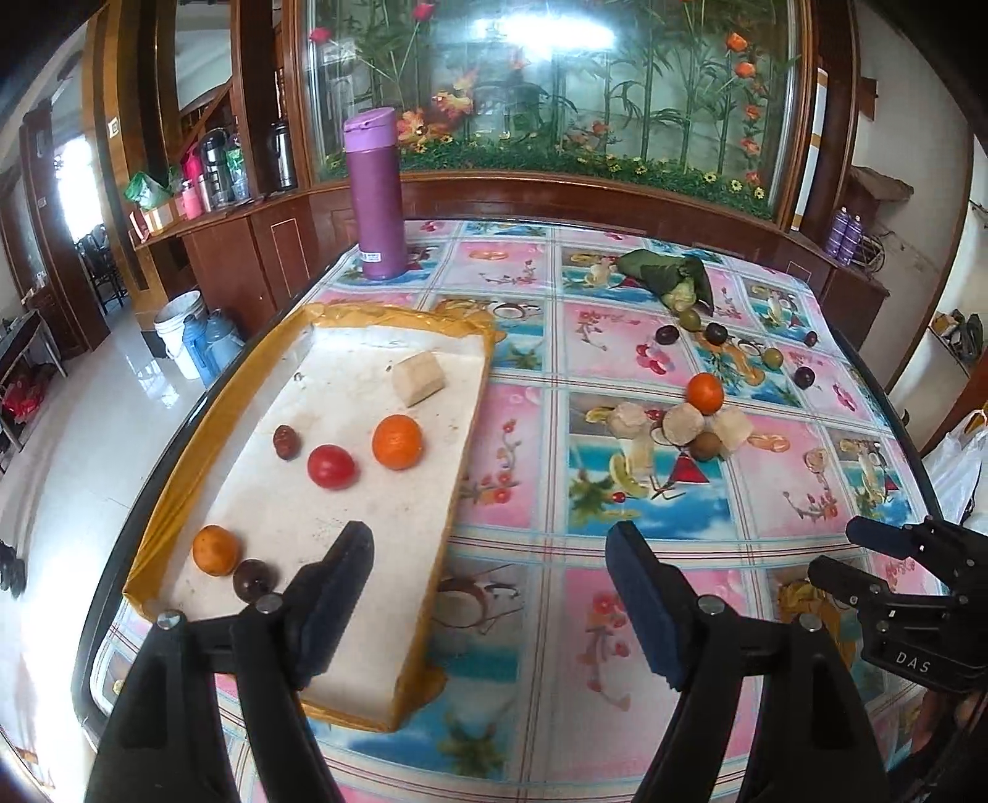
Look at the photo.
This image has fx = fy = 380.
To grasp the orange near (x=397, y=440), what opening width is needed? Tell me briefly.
It's about 1.4 inches across.
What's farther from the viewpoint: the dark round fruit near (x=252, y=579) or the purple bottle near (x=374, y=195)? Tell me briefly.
I'd go with the purple bottle.
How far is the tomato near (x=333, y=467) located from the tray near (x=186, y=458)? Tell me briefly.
Estimated: 4.4 inches.
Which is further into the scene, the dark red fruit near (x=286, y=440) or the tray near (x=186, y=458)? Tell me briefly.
It's the dark red fruit.
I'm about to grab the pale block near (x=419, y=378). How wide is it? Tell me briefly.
1.6 inches wide.
